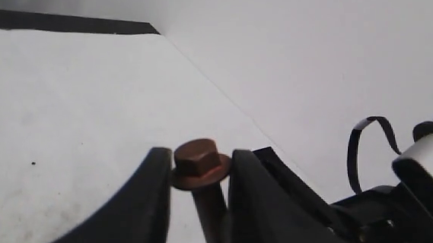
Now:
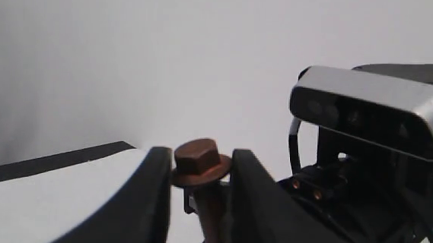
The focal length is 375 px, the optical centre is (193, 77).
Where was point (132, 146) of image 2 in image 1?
[156, 32]
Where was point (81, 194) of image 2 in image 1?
[103, 64]
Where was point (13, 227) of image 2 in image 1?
[36, 77]
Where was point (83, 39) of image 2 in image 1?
out of view
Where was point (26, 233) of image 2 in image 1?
[48, 87]
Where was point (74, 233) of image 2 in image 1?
on the gripper
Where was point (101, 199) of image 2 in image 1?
[121, 75]
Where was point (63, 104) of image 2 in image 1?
out of view
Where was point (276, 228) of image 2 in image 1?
on the gripper
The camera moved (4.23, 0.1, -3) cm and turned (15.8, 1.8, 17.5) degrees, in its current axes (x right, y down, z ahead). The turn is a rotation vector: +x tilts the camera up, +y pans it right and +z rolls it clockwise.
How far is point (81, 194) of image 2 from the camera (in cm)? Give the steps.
In image 1: (103, 64)
Lens distortion: small
With the camera's turn undone = (103, 64) rotated by (-15.8, -1.8, -17.5) degrees = (103, 199)
Parallax in x = 103 - 81 = 22 px
Pixels from centre = 103 - 193 = -90 px
Depth = (focal length · move right - pixels from centre · move ahead) / parallax = (375 · 4.23 - (-90) · (-3)) / 22 = (1586.25 - 270) / 22 = 1316.25 / 22 = 59.8 cm
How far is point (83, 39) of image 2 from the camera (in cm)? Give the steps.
In image 1: out of view, so can't triangulate
Estimated depth ≈ 89.9 cm
